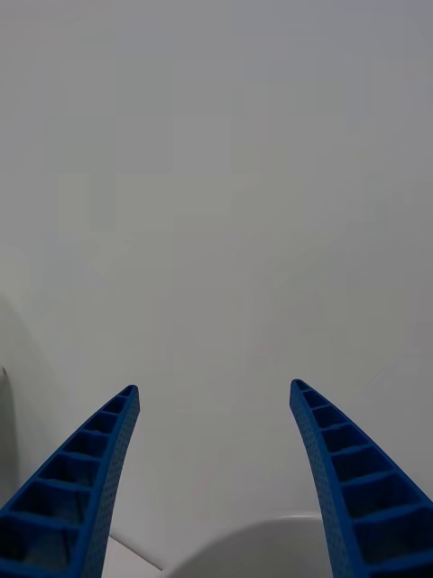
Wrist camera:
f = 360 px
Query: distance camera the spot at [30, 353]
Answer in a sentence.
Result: The distance from the camera to the spot at [30, 353] comes out to 54.0 centimetres.
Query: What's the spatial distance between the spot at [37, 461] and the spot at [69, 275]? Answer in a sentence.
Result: The segment joining the spot at [37, 461] and the spot at [69, 275] has a length of 38.1 centimetres.
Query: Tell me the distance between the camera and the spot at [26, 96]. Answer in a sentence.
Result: Seen from the camera, the spot at [26, 96] lies at a depth of 39.9 centimetres.
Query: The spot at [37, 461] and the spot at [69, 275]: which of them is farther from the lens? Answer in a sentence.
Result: Checking the spot at [37, 461] against the spot at [69, 275], the farther from the camera turns out to be the spot at [37, 461].
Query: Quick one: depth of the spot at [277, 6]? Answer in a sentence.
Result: Relative to the camera, the spot at [277, 6] sits at a depth of 24.1 centimetres.
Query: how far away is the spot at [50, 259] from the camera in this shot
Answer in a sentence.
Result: The spot at [50, 259] lies at roughly 44.2 centimetres from the camera.
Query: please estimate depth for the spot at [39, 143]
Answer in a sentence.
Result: The range from the camera to the spot at [39, 143] is 40.4 centimetres.
